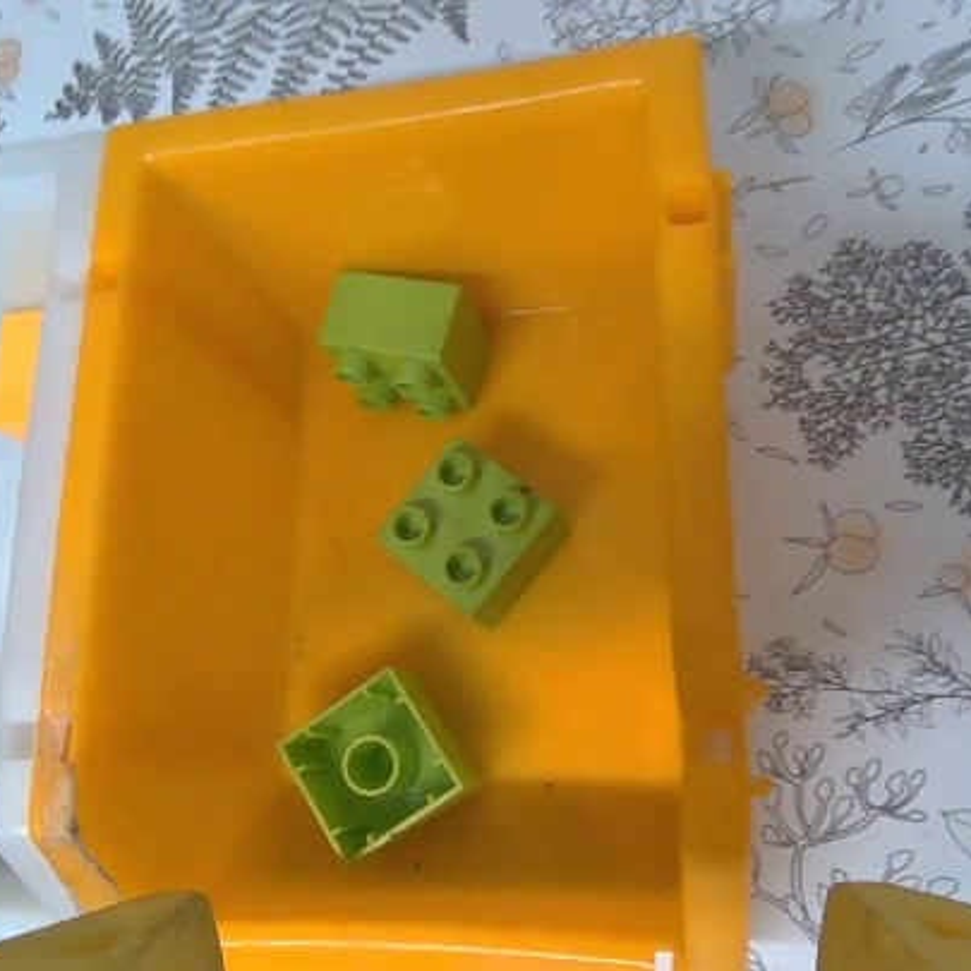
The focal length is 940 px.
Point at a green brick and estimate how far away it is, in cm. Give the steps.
Position in the image: (375, 766)
Edge pixels: (311, 802), (441, 722)
Size in the image = sqrt((441 - 311)^2 + (802 - 722)^2) = 153 px
Physical size: about 3.3 cm
Depth = focal length * physical size / size in the image = 940 * 3.3 / 153 = 20.3 cm
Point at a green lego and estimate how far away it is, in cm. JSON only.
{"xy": [408, 341], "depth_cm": 21.3}
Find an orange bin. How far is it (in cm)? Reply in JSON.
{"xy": [226, 588], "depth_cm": 20.6}
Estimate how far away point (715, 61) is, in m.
0.248
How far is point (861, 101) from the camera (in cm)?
23.6
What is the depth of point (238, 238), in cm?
20.3
